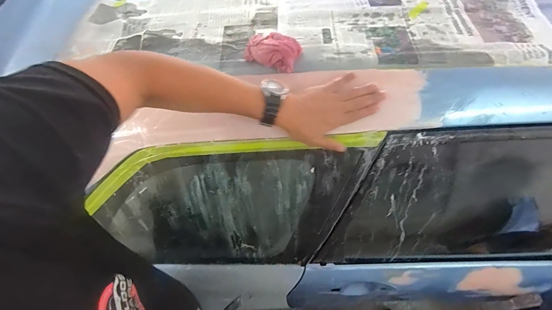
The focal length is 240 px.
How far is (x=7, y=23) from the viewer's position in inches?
20.58

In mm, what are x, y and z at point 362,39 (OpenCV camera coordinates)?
(182, -242, 506)

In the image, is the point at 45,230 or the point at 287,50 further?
the point at 287,50

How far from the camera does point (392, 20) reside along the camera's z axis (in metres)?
0.53

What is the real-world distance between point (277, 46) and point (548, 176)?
1444mm

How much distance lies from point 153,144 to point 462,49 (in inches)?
25.14

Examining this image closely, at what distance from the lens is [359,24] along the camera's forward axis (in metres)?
0.53

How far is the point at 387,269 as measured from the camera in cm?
74.1

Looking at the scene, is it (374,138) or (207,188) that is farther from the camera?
(207,188)

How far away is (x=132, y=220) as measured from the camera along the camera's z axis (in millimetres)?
587

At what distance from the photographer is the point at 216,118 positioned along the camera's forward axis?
448 mm

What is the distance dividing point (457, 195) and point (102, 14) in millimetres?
1746

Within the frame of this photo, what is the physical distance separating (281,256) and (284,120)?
45.7cm

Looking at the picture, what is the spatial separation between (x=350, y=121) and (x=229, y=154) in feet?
0.80

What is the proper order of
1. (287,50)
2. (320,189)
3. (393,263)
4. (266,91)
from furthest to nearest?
(393,263) → (320,189) → (287,50) → (266,91)

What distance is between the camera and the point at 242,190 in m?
0.53

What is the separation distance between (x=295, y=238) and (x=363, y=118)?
1.196ft

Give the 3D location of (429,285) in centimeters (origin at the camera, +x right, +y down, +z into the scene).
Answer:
(49.6, 42.1, 78.1)

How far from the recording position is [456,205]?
4.439ft

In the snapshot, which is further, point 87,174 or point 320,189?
point 320,189

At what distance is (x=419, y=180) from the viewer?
523 millimetres

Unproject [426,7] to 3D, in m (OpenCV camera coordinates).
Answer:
(0.341, -0.333, 0.546)

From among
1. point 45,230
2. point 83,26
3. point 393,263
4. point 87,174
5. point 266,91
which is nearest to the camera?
point 45,230
